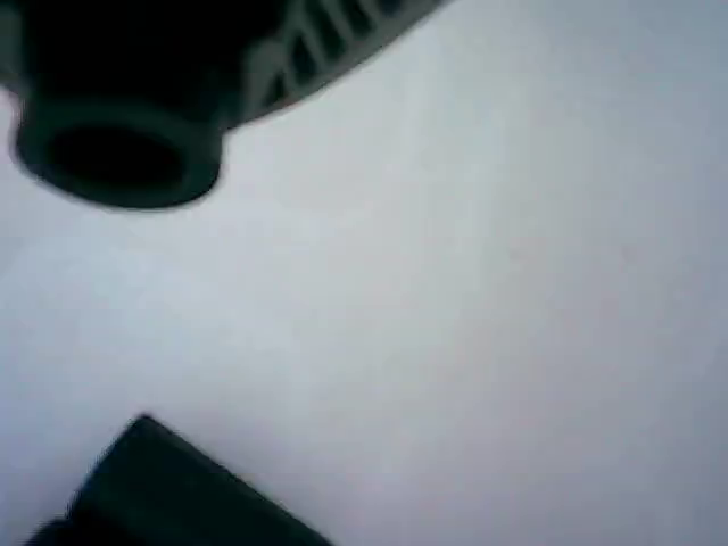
Query: Estimate the distance between the camera and the surface at (367,83). (in millimeters) Number only.
Result: 185
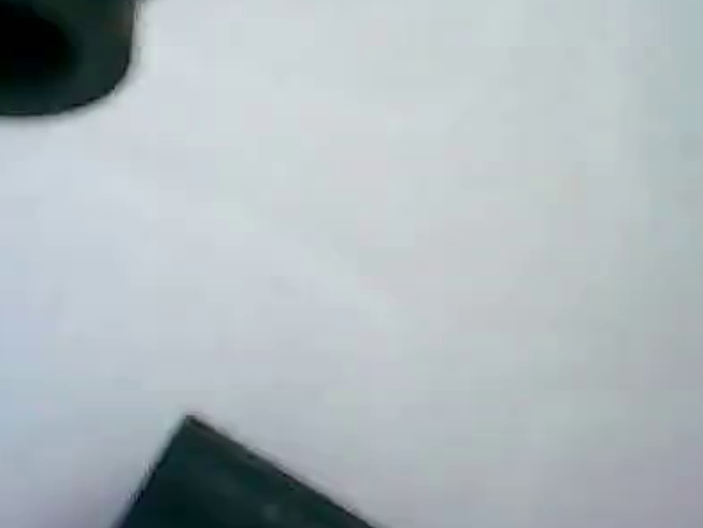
Query: Estimate the distance between the camera and the surface at (592,29). (in millimeters) Number only.
Result: 196
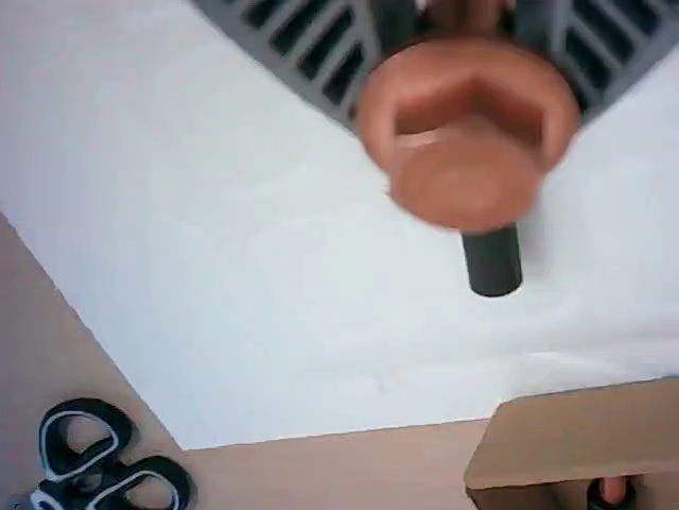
Query: Estimate the distance between the camera and the surface at (75,350). (in millimeters) Number only.
Result: 247
